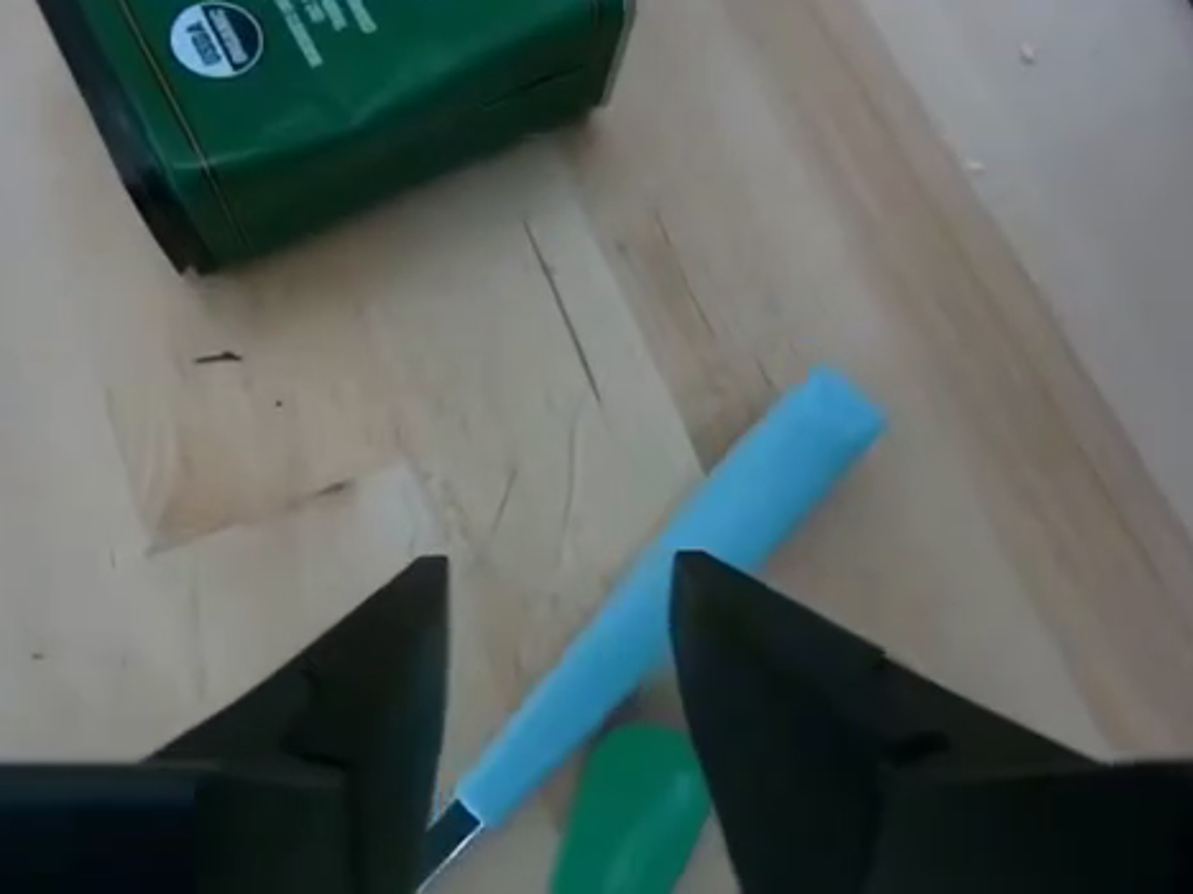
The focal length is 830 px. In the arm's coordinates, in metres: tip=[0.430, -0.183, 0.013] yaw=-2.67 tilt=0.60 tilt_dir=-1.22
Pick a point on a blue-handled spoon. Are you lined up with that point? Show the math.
Blue-handled spoon: pixel (719, 517)
Spot straight below the gripper: (537, 598)
Error right in the picture: about 0.029 m
Error up in the picture: about 0.012 m
Picture right, in the arm's axes = (cos(yaw), sin(yaw)) = (cos(-2.67), sin(-2.67)) = (-0.891, -0.454)
Picture up, in the arm's axes = (-sin(yaw), cos(yaw)) = (0.454, -0.891)
Move = error right * picture right + error up * picture up = 0.029 * (-0.891, -0.454) + 0.012 * (0.454, -0.891) = (-0.020, -0.024) m
Goal = tip + move = (0.430, -0.183) + (-0.020, -0.024) = (0.410, -0.207) m
Length of the move = sqrt((-0.020)^2 + (-0.024)^2) = 0.031 m
Lined up (within 0.02 m)? 0.031 >= 0.02, so no
